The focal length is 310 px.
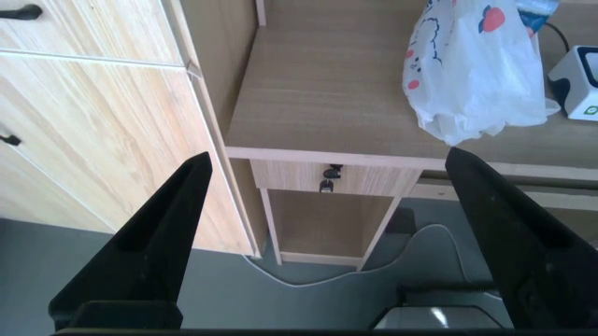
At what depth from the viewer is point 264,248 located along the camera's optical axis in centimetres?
112.2

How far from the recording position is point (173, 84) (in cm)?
43.3

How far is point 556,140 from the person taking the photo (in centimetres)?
48.3

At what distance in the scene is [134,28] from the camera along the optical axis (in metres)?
0.37

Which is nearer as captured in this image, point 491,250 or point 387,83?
point 491,250

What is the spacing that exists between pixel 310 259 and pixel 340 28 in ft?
2.29

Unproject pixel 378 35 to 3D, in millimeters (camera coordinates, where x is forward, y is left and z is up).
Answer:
(642, -171, 291)

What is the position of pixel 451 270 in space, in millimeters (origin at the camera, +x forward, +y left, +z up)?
(1072, -538, -332)

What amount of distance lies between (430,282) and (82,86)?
3.580ft

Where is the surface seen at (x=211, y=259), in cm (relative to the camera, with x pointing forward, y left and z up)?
(110.4, 30.1, -30.3)

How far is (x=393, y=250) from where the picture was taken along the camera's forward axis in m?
1.11

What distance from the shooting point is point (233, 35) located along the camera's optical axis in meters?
0.54

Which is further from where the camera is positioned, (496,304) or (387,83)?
(496,304)

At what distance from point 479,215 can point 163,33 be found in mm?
389

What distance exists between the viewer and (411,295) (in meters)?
1.03

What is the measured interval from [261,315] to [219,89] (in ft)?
2.52

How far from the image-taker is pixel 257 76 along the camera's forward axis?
22.15 inches

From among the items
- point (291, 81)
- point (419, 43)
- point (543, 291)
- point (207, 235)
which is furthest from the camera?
point (207, 235)

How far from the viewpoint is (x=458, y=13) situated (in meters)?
0.39

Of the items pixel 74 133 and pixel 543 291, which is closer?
pixel 543 291

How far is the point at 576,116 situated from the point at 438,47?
0.891 feet

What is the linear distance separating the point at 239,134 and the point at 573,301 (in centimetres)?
45.2

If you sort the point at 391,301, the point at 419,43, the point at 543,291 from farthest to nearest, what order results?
the point at 391,301 > the point at 419,43 > the point at 543,291
